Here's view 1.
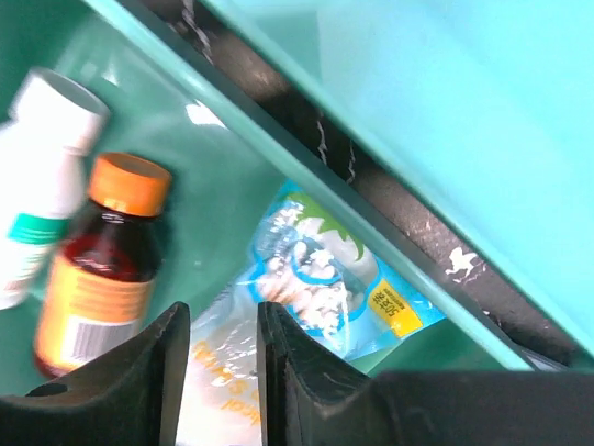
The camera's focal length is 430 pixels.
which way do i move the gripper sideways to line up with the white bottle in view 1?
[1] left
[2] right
1

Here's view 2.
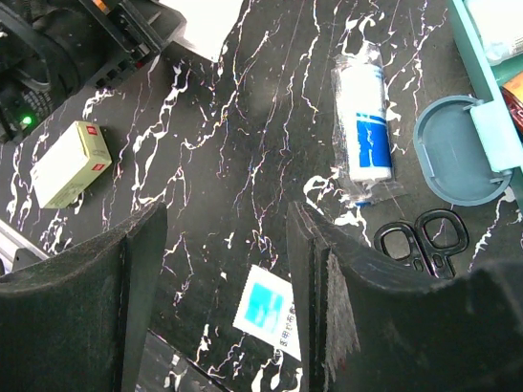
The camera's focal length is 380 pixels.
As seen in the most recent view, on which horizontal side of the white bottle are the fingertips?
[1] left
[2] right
1

